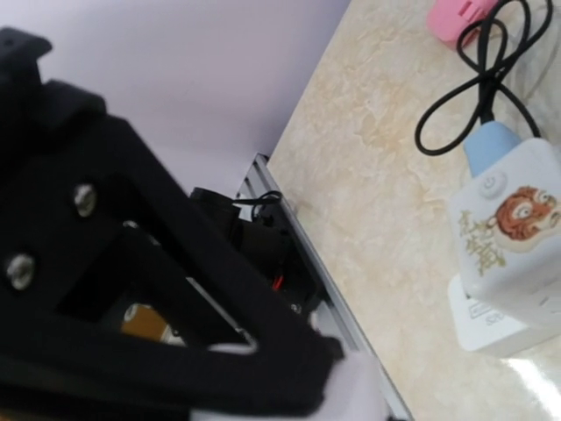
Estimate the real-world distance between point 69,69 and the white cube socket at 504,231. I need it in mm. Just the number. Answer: 570
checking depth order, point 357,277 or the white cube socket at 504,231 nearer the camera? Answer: white cube socket at 504,231
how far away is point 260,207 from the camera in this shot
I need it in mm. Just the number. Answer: 584
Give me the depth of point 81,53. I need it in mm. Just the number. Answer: 548
